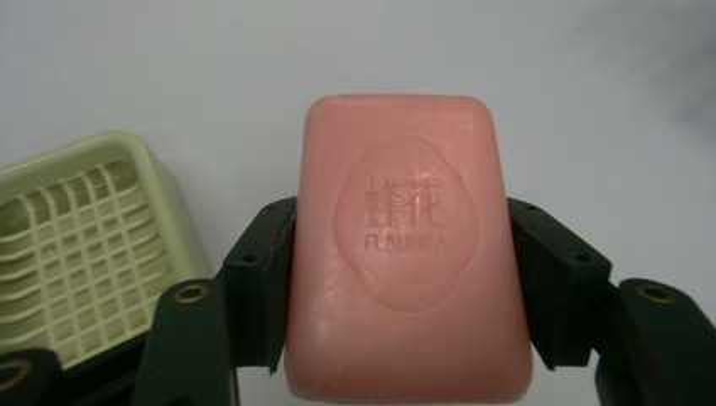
(1) Give the 3D distance separating the spot at pixel (341, 384) and the pink soap bar near (409, 254).
Solution: 1.1in
(2) Depth reading at the spot at pixel (159, 230)?
Solution: 6.0in
(3) What's the distance to the pink soap bar near (409, 254) from the camera position?
Solution: 2.8in
(4) Distance between the spot at pixel (186, 198) and the spot at pixel (147, 291) please
Solution: 2.2in
(5) Is it the spot at pixel (147, 291) or the spot at pixel (200, 186) that's farther from the camera?
Solution: The spot at pixel (200, 186)
